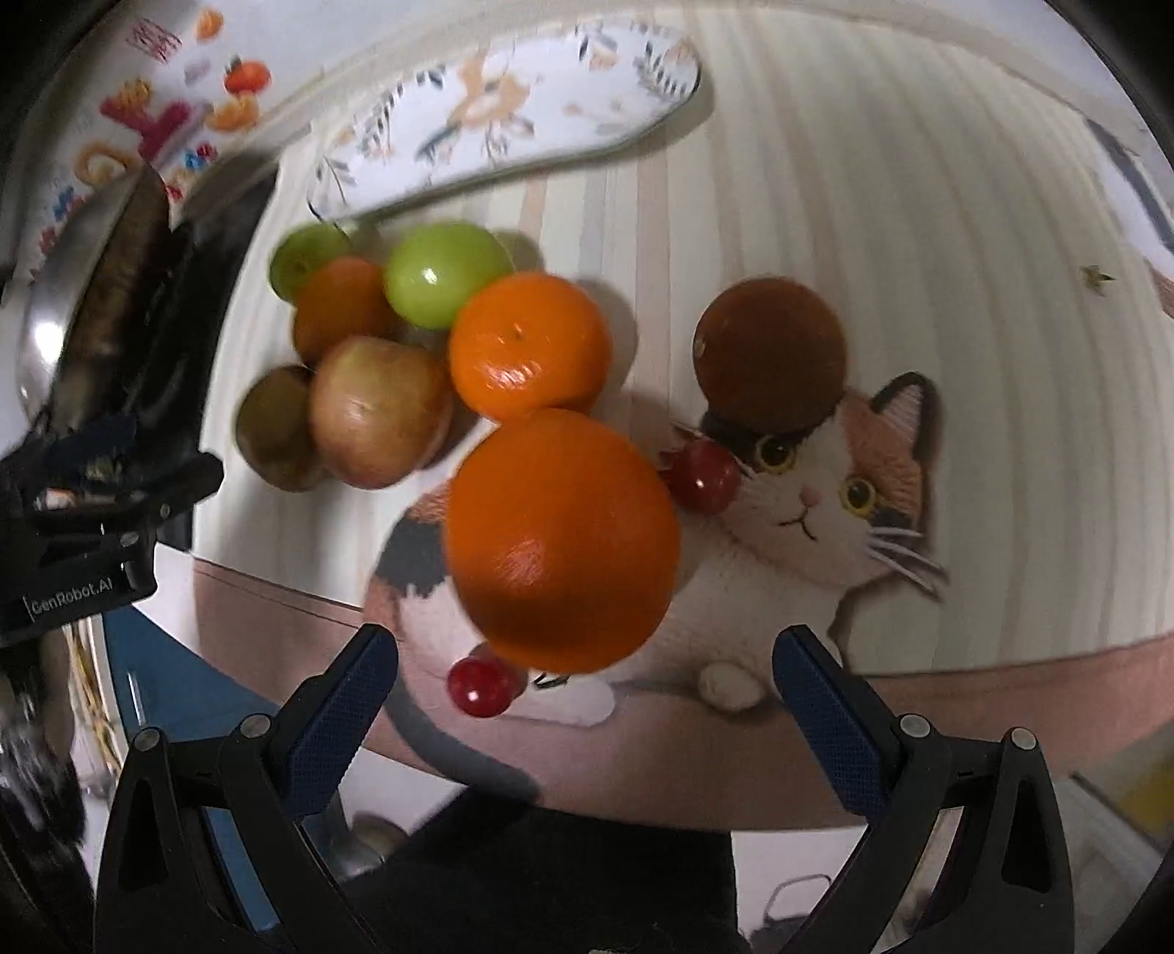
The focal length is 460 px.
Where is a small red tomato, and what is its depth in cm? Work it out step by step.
Position in the image: (703, 478)
Endpoints: (677, 451), (729, 503)
Apparent size = √((729 − 677)² + (503 − 451)²) = 74 px
Real size ≈ 2.6 cm
Distance from the camera = focal length × real size / apparent size = 460 × 2.6 / 74 = 16.2 cm
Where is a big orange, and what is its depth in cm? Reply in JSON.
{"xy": [560, 525], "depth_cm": 11.4}
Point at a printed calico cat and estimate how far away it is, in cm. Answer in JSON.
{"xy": [825, 514], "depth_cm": 15.3}
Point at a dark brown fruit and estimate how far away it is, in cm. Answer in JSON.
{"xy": [768, 343], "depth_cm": 12.1}
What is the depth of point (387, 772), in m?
1.047
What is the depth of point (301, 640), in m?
0.226
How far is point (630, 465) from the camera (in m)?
0.125
